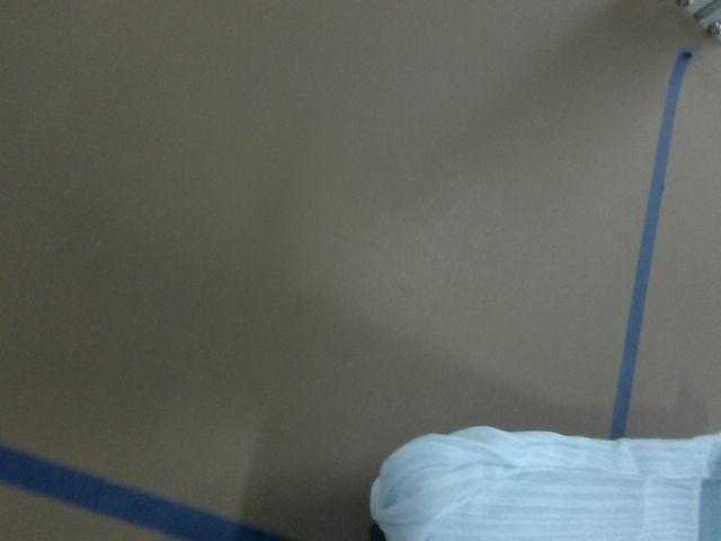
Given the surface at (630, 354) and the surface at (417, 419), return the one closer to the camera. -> The surface at (417, 419).
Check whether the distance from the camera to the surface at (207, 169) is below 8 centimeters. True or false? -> False.
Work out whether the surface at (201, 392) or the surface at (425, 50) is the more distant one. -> The surface at (425, 50).
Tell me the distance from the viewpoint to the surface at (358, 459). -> 20.6 centimeters.
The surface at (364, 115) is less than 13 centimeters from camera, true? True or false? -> False.
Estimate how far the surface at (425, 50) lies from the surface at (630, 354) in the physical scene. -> 19.0 centimeters.
